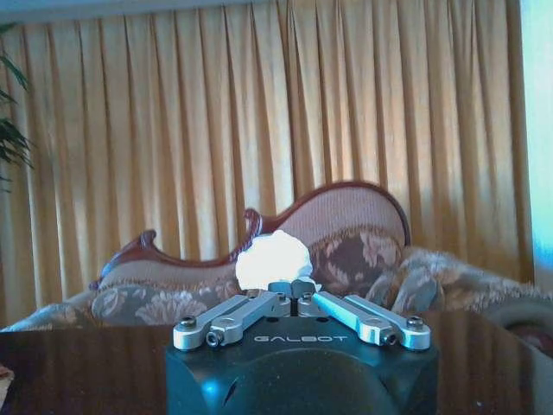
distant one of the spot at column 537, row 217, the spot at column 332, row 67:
The spot at column 332, row 67.
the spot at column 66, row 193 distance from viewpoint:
2.4 m.
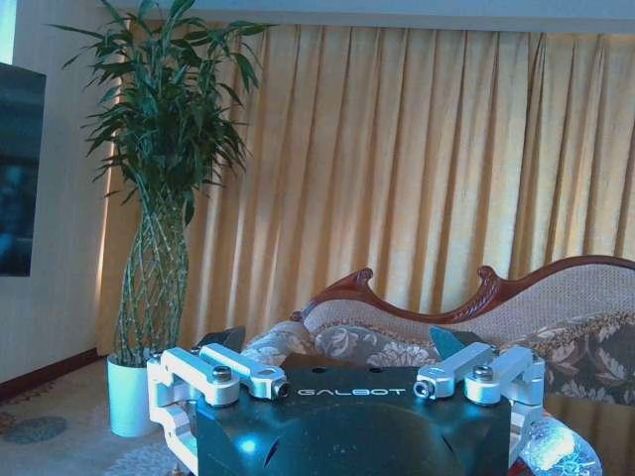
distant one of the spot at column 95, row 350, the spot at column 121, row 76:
The spot at column 95, row 350.
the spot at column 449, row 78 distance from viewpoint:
2.3 m.
